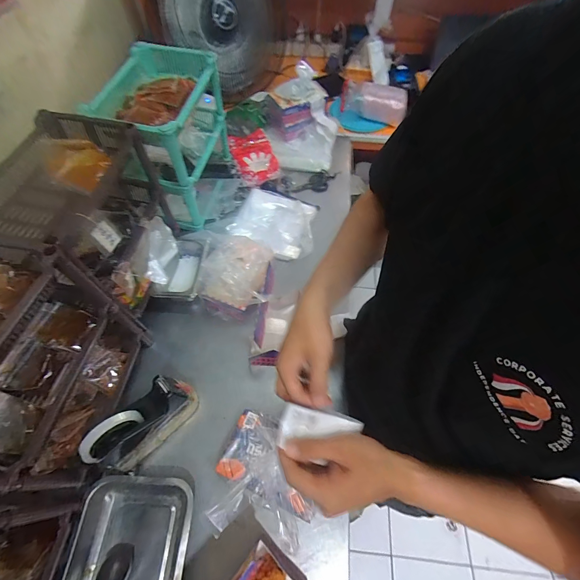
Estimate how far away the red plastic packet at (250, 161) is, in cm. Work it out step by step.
Endpoints: (236, 136), (258, 186)
Actual size ≈ 17.7 cm
Size in pixels = √((258 − 236)² + (186 − 136)²) = 55 px
Focal length ≈ 290 px
Distance = focal length × actual size / size in pixels = 290 × 17.7 / 55 = 93.3 cm
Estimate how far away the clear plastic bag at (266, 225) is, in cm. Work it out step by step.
Endpoints: (237, 213), (313, 244)
Actual size ≈ 23.2 cm
Size in pixels = √((313 − 237)² + (244 − 213)²) = 82 px
Distance = focal length × actual size / size in pixels = 290 × 23.2 / 82 = 82.0 cm
